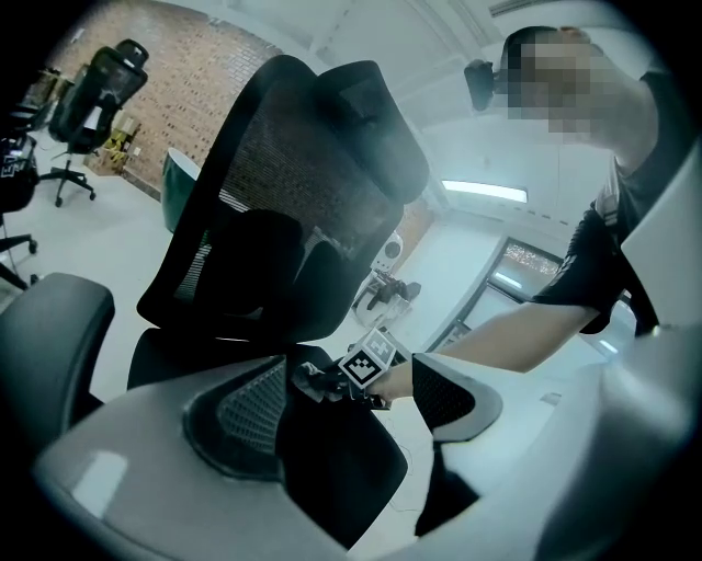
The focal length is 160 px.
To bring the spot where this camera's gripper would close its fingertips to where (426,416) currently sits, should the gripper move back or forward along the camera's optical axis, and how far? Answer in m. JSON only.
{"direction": "back", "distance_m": 0.021}

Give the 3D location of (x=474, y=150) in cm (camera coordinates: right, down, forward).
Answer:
(156.5, -164.2, 150.8)

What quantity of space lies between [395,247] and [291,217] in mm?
1372

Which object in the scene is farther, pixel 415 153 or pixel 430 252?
pixel 430 252

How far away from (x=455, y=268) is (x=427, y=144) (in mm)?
1938

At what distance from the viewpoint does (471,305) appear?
2.268 metres

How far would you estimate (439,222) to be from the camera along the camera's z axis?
2.943 meters

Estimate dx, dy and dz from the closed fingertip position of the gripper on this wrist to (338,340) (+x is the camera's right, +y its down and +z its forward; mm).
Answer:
(-160, 648, 1709)

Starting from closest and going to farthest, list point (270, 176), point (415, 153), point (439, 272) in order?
point (270, 176)
point (415, 153)
point (439, 272)

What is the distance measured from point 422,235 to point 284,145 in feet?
10.860

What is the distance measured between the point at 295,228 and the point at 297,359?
349mm

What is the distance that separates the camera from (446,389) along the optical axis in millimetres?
72

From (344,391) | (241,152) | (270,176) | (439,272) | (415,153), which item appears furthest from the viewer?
(439,272)

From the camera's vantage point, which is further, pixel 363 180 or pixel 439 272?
pixel 439 272

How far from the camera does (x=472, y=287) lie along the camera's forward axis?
7.125ft

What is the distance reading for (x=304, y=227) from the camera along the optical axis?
31.5 centimetres

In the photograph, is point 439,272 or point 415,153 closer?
point 415,153

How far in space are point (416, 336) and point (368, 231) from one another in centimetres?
245.2

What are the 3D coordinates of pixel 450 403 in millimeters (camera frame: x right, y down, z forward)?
(52, 67, 68)

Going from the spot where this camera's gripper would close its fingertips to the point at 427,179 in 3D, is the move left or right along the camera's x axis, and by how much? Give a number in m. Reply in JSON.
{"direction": "right", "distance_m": 0.194}

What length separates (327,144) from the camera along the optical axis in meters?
0.270

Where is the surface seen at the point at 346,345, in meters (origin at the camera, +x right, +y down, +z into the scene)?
(-0.064, 0.759, 1.798)

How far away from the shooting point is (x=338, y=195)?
339 mm

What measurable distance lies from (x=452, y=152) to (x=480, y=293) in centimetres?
214.0

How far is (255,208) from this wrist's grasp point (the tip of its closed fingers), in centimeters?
27.1

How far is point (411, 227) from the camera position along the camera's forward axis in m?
2.908

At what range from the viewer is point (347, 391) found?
0.298 m
